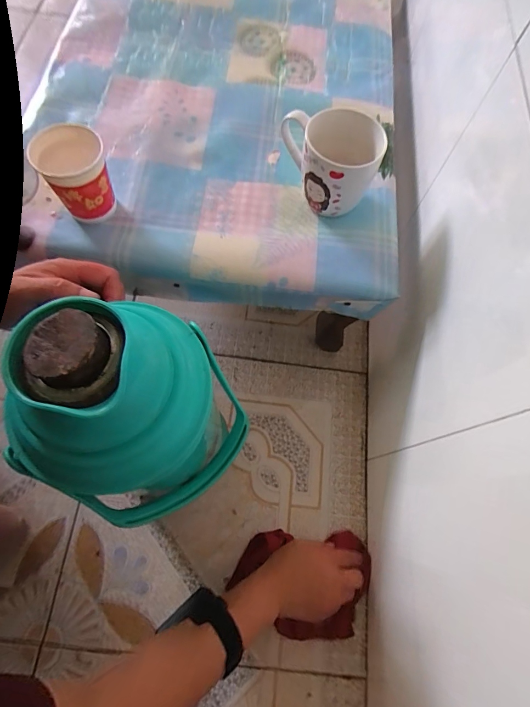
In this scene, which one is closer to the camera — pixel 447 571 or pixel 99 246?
pixel 447 571

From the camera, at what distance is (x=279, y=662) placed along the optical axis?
0.47 m

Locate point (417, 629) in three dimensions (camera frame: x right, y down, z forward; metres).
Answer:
(0.146, 0.264, 0.361)

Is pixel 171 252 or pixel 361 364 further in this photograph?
pixel 361 364

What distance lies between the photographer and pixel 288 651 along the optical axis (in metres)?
0.47

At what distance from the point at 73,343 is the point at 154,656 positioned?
0.28 metres

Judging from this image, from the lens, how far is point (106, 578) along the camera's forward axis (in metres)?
0.49

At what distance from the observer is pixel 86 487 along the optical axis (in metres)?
0.26

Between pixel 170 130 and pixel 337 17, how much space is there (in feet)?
1.12

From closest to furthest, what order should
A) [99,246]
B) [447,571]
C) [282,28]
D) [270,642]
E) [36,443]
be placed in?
[36,443]
[447,571]
[99,246]
[270,642]
[282,28]

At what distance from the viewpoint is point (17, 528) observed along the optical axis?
493 mm

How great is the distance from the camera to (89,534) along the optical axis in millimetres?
503

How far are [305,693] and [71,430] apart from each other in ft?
1.52

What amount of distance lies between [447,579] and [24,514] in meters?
0.51

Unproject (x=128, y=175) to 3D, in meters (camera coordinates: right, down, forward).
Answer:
(-0.165, -0.214, 0.454)

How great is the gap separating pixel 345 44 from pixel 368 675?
84.8cm

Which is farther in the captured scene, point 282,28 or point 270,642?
point 282,28

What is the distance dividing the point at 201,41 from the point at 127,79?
137 millimetres

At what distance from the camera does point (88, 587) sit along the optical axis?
483 millimetres

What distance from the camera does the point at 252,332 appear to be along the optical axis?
2.057 feet

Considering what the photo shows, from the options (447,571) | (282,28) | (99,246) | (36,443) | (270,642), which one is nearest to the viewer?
(36,443)

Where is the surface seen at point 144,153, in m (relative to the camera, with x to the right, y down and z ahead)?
(-0.149, -0.246, 0.465)

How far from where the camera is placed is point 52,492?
1.715ft
